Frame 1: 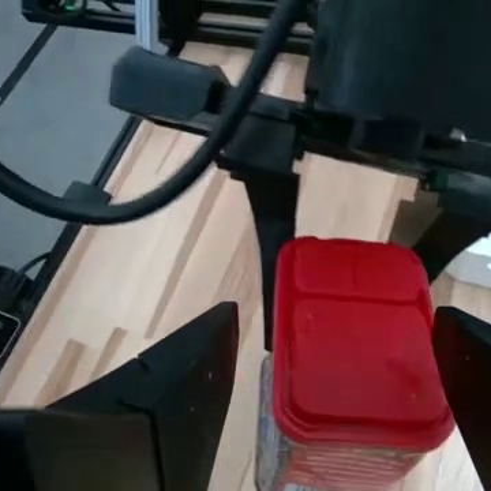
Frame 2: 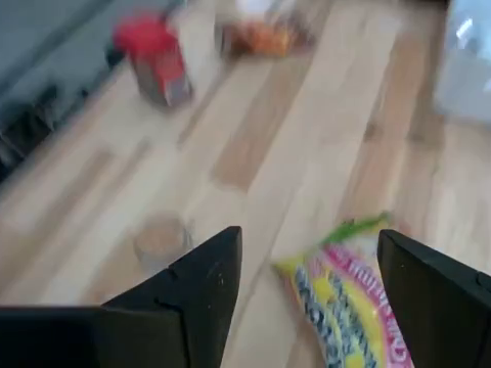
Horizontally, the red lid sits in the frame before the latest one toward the right.
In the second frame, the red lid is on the left.
